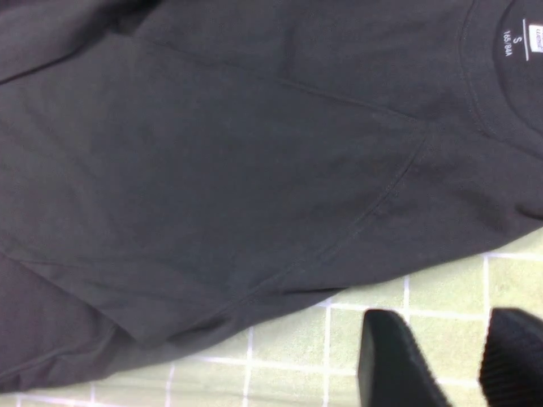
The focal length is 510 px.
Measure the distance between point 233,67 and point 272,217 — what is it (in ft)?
0.373

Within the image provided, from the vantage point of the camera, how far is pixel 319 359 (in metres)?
0.321

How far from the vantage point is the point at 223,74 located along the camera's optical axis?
0.368 metres

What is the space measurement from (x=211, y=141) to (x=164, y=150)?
0.033 metres

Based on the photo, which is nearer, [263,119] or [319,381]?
[319,381]

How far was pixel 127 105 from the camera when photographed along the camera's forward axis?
366mm

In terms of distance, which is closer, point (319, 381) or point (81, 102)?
point (319, 381)

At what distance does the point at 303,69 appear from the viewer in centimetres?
36.7

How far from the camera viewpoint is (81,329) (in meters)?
0.329

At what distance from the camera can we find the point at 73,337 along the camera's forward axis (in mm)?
328

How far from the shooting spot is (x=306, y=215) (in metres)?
0.342

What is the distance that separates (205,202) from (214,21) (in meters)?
0.136

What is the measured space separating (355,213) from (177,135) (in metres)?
0.134

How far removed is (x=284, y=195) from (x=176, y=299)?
0.100 m

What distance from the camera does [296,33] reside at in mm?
373

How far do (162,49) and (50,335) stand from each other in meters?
0.213

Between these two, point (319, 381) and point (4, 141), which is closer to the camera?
point (319, 381)

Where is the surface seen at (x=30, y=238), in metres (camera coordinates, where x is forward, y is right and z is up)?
(0.345, -0.164, -0.024)

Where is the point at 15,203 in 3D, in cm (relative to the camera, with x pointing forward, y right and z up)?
(35.2, -17.7, 0.0)

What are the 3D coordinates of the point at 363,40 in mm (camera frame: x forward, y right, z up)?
(370, 65, 115)

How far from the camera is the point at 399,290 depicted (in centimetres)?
32.9
